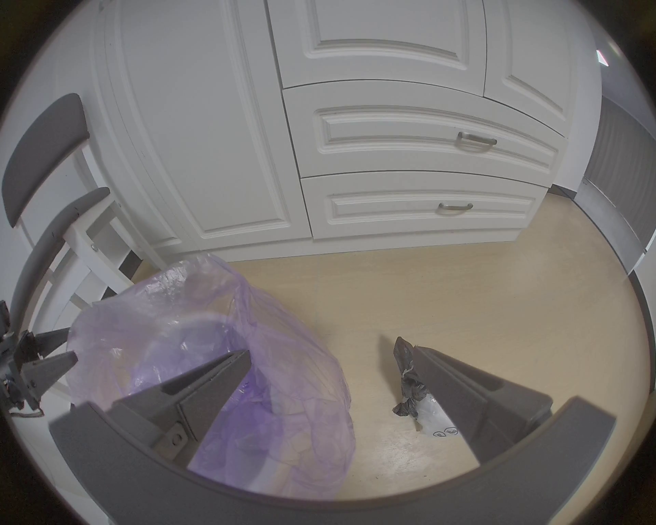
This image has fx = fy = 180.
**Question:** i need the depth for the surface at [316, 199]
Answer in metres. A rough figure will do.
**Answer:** It's roughly 0.41 m from the lens.

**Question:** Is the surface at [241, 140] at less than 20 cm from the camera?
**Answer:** No.

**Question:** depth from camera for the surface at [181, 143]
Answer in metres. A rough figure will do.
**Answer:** Estimated at 0.27 m.

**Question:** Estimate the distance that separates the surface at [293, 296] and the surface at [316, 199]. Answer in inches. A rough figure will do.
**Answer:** Somewhere around 10 in.

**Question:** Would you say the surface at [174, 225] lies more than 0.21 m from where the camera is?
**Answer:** Yes.

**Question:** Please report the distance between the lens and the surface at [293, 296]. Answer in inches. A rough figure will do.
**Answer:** The camera is 19 in from the surface at [293, 296].

